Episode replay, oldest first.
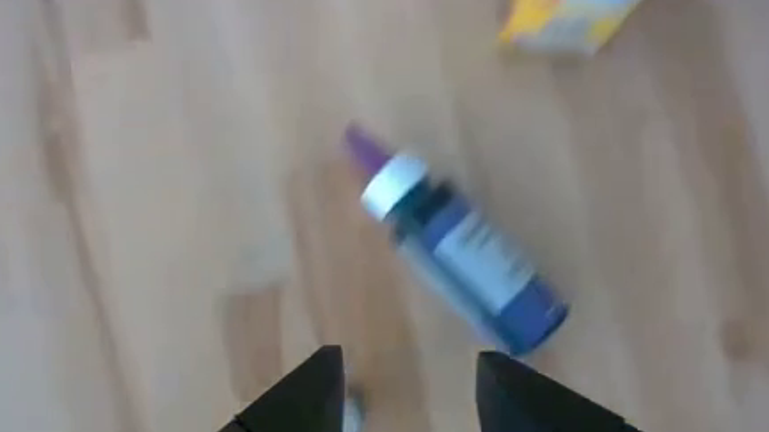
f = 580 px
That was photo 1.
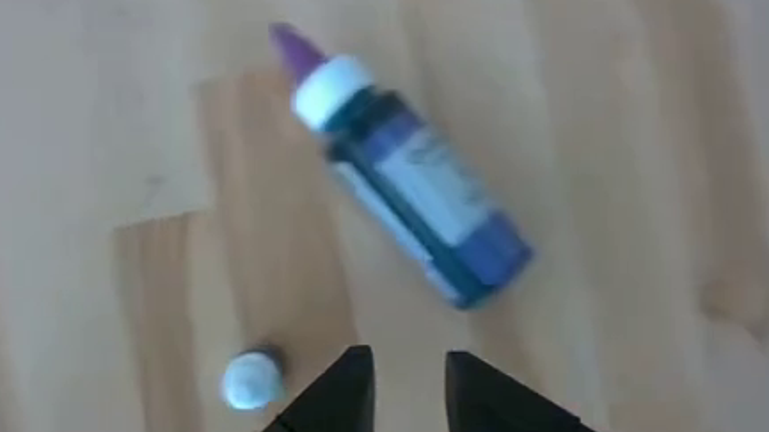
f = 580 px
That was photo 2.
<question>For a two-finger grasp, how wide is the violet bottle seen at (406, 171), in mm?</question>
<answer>35</answer>
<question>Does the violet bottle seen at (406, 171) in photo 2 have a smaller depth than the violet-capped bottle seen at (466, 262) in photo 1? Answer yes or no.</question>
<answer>yes</answer>
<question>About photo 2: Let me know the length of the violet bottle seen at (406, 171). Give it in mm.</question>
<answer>127</answer>
